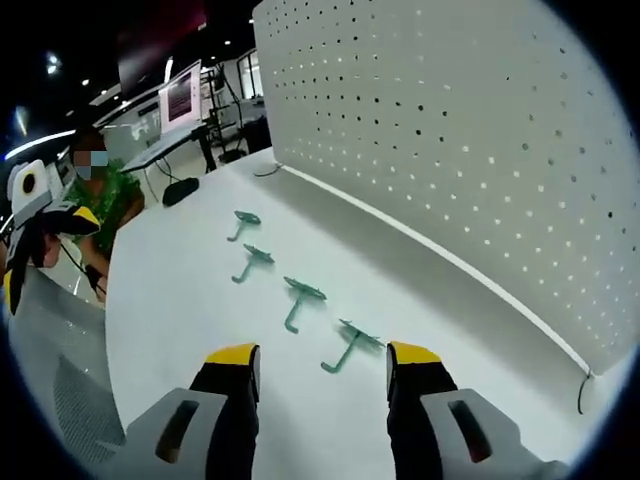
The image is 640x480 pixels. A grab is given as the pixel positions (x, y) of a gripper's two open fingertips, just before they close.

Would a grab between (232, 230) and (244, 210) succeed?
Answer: Yes

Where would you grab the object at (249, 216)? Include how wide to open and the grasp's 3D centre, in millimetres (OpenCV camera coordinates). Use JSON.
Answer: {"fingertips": [[226, 231], [271, 212]], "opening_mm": 70, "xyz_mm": [-105, -37, 285]}

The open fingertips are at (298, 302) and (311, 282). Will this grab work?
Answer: Yes

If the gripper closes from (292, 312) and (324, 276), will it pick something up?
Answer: Yes

